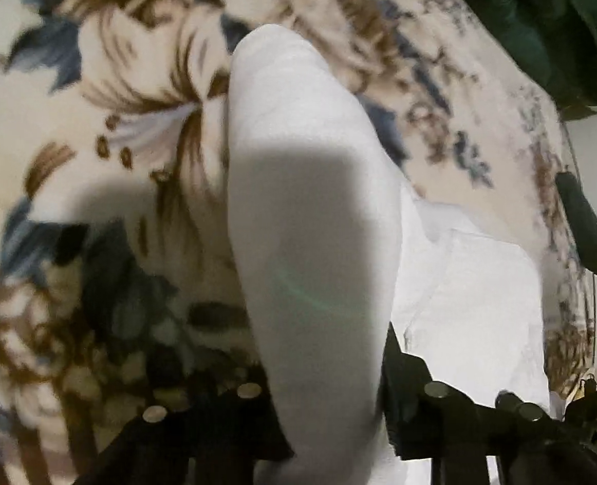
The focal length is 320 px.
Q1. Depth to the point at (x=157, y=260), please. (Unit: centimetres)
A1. 12.8 centimeters

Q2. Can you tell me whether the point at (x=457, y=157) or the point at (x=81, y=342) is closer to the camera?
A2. The point at (x=81, y=342)

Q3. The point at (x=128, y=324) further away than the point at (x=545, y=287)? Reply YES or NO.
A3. NO

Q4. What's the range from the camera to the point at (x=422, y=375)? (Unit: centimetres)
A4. 8.6 centimeters

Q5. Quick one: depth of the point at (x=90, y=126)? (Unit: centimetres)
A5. 11.8 centimeters

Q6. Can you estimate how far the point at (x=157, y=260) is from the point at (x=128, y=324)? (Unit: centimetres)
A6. 3.1 centimeters

